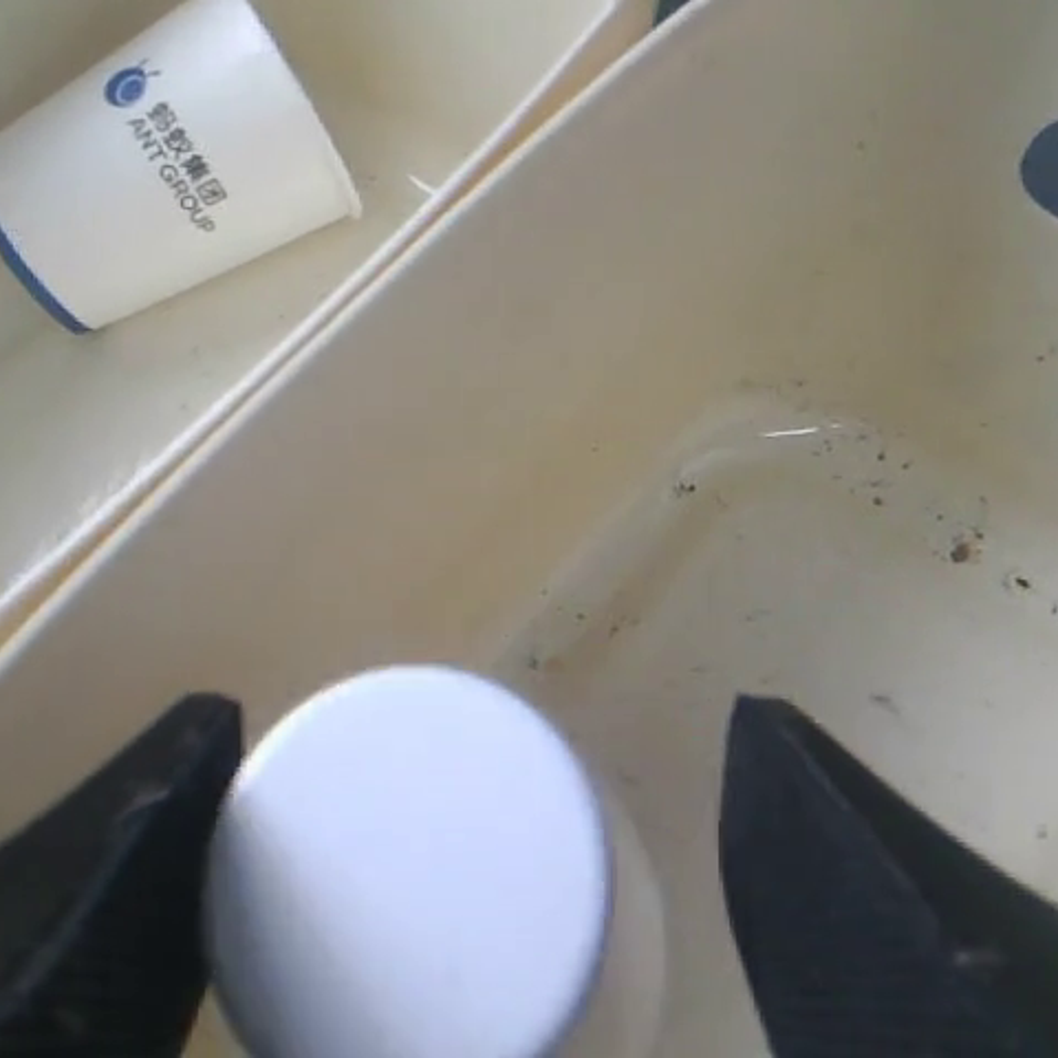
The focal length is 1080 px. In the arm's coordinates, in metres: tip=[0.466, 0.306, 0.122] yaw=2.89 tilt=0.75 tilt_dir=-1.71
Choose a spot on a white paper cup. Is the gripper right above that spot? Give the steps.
White paper cup: pixel (157, 162)
Spot straight below the gripper: (490, 772)
Offset right in the picture ≈ -0.093 m
Offset up in the picture ≈ 0.160 m
Picture right, in the arm's axes = (cos(yaw), sin(yaw)) = (cos(2.89), sin(2.89)) = (-0.969, 0.249)
Picture up, in the arm's axes = (-sin(yaw), cos(yaw)) = (-0.249, -0.969)
Move = offset right · picture right + offset up · picture up = -0.093 · (-0.969, 0.249) + 0.160 · (-0.249, -0.969) = (0.050, -0.178) m
Target = tip + move = (0.466, 0.306) + (0.050, -0.178) = (0.516, 0.128) m
Distance to move = √(0.050² + (-0.178)²) = 0.185 m
Lined up (within 0.02 m)? 0.185 ≥ 0.02, so no
